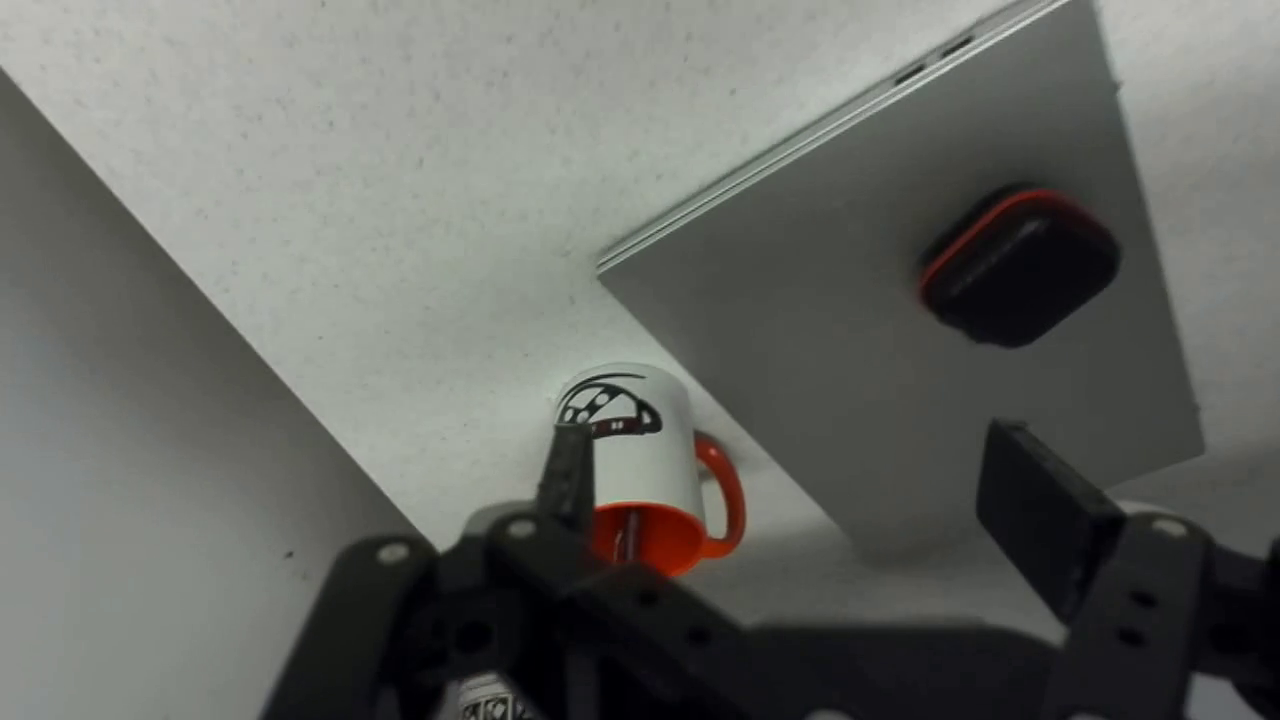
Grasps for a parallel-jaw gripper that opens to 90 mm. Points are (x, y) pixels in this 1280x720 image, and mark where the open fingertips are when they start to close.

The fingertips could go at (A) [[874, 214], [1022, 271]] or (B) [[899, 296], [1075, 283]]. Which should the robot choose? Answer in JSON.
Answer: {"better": "B", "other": "finger_hits_object"}

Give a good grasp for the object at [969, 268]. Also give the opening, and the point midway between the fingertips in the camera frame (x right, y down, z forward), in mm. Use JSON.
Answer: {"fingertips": [[917, 307], [1075, 178]], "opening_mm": 89, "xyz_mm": [166, -56, 352]}

